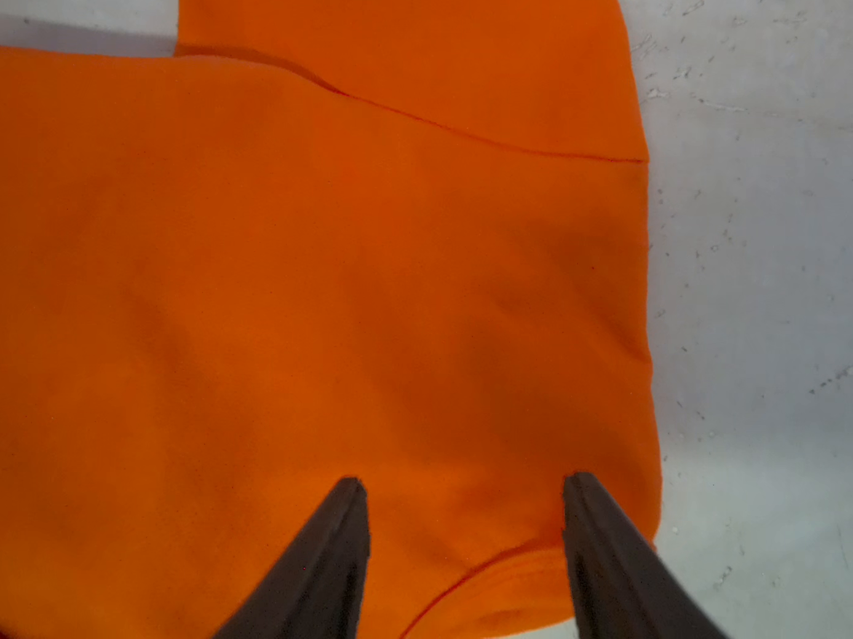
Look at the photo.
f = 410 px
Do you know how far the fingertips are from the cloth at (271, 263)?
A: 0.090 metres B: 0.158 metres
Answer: A
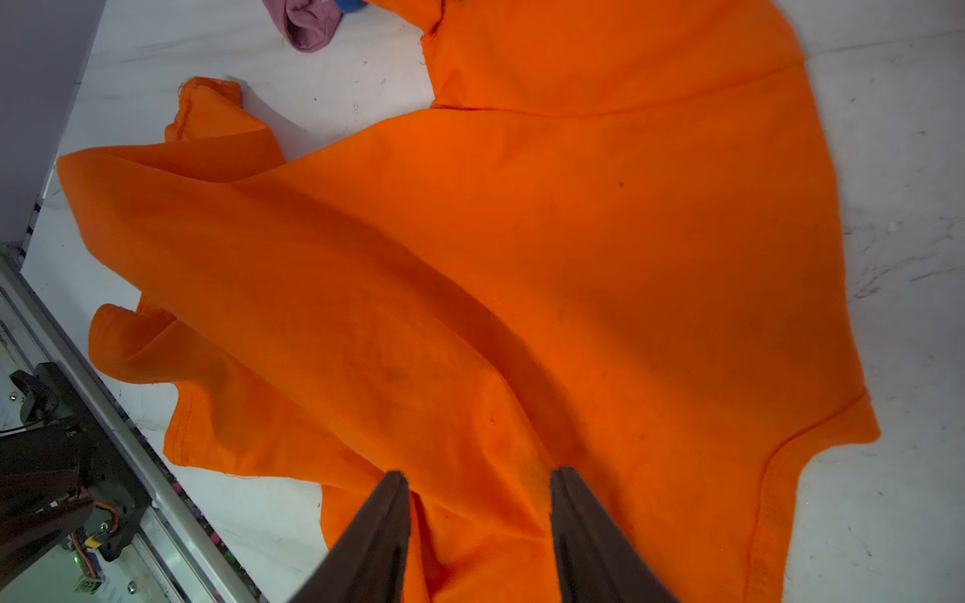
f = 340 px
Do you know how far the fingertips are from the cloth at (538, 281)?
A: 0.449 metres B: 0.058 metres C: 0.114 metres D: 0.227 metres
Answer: C
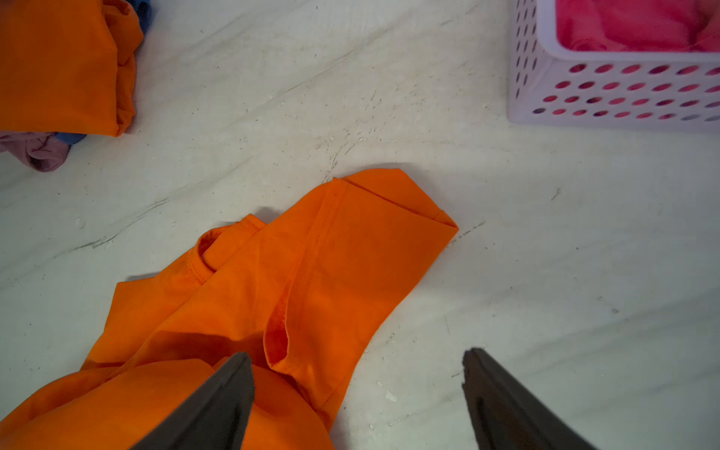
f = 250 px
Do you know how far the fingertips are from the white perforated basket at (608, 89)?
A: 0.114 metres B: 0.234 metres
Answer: B
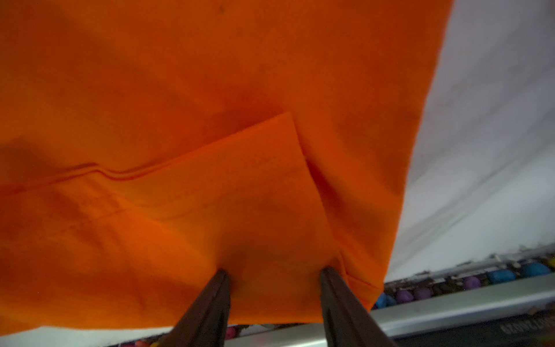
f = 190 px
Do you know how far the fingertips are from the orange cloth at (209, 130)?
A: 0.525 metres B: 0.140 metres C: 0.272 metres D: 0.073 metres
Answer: D
